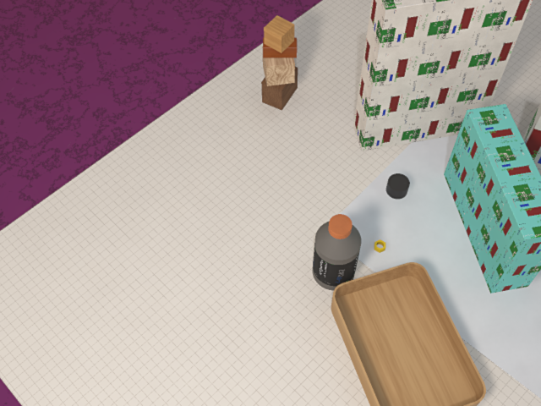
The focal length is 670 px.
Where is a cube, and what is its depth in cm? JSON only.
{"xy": [279, 70], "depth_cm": 107.3}
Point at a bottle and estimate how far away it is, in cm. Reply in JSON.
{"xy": [336, 252], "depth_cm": 87.5}
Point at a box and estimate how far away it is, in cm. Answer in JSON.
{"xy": [497, 197], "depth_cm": 87.7}
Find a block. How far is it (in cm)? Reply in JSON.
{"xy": [279, 34], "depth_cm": 101.9}
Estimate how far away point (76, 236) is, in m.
1.012
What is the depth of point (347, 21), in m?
1.250
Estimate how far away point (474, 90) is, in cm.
101.2
